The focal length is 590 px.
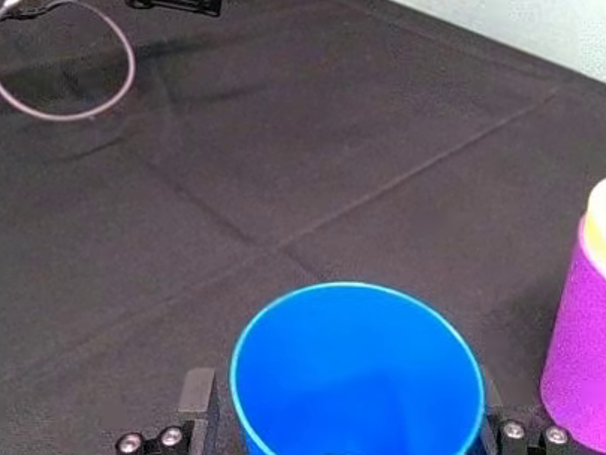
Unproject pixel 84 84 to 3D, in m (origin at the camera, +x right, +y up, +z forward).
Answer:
(-0.165, 0.108, 0.438)

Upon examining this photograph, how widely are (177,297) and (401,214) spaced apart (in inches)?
5.26

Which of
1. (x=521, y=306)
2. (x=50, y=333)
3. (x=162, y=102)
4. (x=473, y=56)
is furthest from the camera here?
(x=473, y=56)

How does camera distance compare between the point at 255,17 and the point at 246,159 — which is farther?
the point at 255,17

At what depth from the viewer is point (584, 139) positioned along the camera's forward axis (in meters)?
0.40

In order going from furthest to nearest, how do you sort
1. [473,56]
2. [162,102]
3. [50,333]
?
[473,56] → [162,102] → [50,333]

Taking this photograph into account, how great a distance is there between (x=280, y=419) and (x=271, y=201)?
16.3cm

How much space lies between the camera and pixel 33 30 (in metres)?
0.51

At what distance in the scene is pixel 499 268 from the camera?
0.30 m

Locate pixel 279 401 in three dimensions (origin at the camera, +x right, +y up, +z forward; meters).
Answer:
(-0.008, -0.056, 0.191)

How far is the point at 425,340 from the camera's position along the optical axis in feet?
0.57

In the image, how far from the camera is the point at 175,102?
1.387 feet

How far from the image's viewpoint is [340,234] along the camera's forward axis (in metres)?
0.32

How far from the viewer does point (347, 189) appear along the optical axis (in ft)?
1.15

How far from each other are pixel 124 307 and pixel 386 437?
13.6cm

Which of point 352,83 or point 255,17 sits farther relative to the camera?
point 255,17

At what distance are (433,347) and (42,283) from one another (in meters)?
0.20

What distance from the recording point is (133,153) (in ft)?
1.22

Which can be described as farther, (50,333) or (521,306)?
(521,306)

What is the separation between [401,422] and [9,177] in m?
0.27

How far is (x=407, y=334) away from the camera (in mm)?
177

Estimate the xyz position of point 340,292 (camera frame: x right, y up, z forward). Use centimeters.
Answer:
(1.1, -1.9, 17.7)

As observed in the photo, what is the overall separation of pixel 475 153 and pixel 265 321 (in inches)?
10.30
